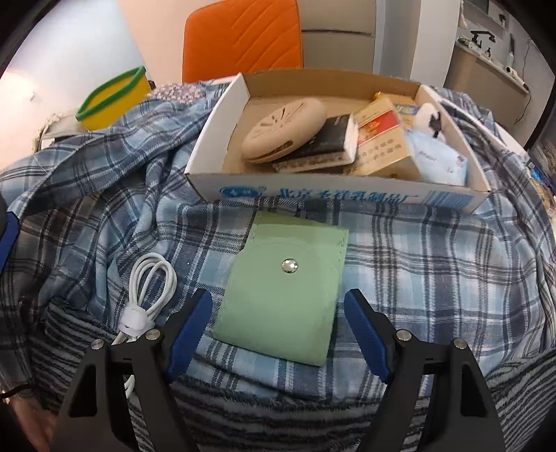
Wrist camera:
<question>Horizontally speaking, is the flat green snap pouch between the cigarette pack and the left edge of the image?</question>
<answer>Yes.</answer>
<question>Which half of the picture would contain the cigarette pack, right or left, after a flip that keeps the top and bottom edges where they are?</question>
<answer>Left.</answer>
